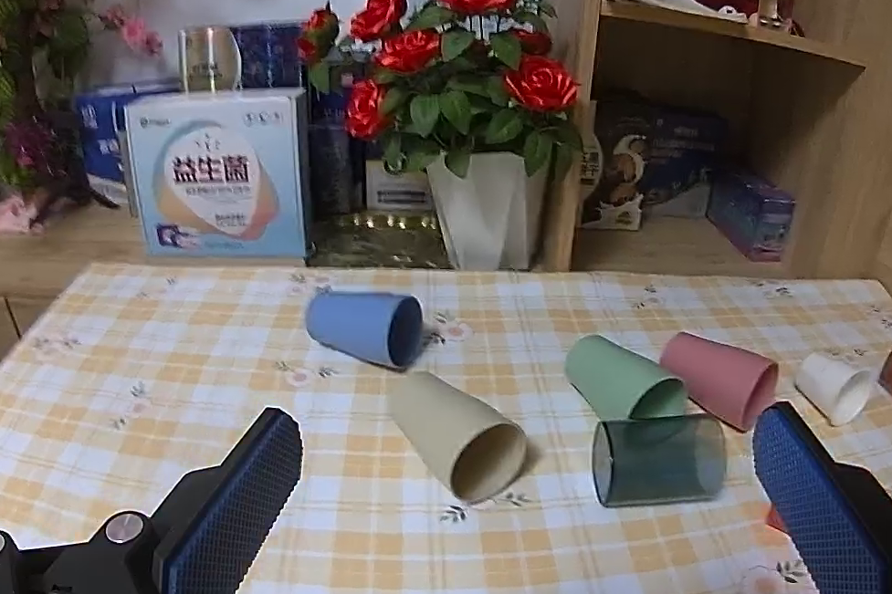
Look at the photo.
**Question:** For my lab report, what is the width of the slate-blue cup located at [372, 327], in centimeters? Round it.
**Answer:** I'd put it at 6 cm.

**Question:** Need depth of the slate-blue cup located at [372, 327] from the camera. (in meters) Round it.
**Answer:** Approximately 0.50 m.

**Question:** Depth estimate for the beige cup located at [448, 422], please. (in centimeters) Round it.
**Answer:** Around 39 cm.

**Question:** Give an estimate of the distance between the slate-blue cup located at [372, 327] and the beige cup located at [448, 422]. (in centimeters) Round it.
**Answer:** My estimate is 15 cm.

